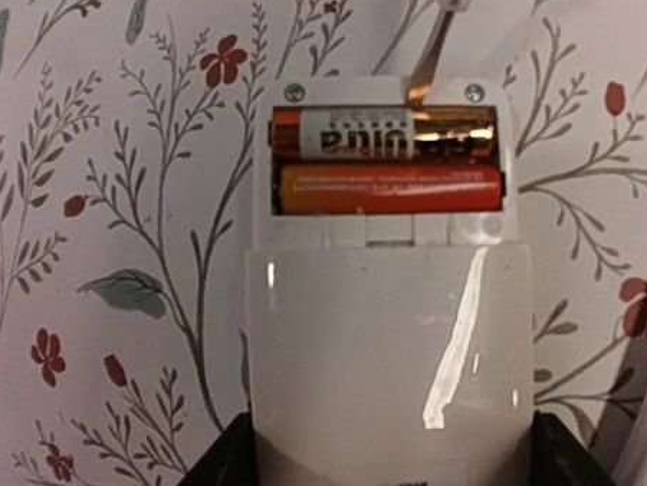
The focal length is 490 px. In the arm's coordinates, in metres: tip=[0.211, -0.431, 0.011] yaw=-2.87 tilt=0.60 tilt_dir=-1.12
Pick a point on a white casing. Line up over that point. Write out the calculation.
White casing: at (388, 327)
Where the gripper would land: (397, 439)
Gap right in the image: about 0.000 m
Gap up in the image: about 0.026 m
Image right, in the arm's axes = (cos(yaw), sin(yaw)) = (cos(-2.87), sin(-2.87)) = (-0.963, -0.268)
Image up, in the arm's axes = (-sin(yaw), cos(yaw)) = (0.268, -0.963)
Move = gap right * image right + gap up * image up = 0.000 * (-0.963, -0.268) + 0.026 * (0.268, -0.963) = (0.007, -0.025) m
New position = tip + move = (0.211, -0.431) + (0.007, -0.025) = (0.218, -0.456) m
Length of the move = sqrt(0.007^2 + (-0.025)^2) = 0.026 m
Lined up before the move (within 0.02 m)? 0.026 >= 0.02, so no
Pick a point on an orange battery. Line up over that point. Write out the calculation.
Orange battery: at (311, 190)
Where the gripper would land: (397, 439)
Gap right in the image: about -0.015 m
Gap up in the image: about 0.052 m
Image right, in the arm's axes = (cos(yaw), sin(yaw)) = (cos(-2.87), sin(-2.87)) = (-0.963, -0.268)
Image up, in the arm's axes = (-sin(yaw), cos(yaw)) = (0.268, -0.963)
Move = gap right * image right + gap up * image up = -0.015 * (-0.963, -0.268) + 0.052 * (0.268, -0.963) = (0.028, -0.046) m
New position = tip + move = (0.211, -0.431) + (0.028, -0.046) = (0.239, -0.477) m
Length of the move = sqrt(0.028^2 + (-0.046)^2) = 0.054 m
Lined up before the move (within 0.02 m)? 0.054 >= 0.02, so no
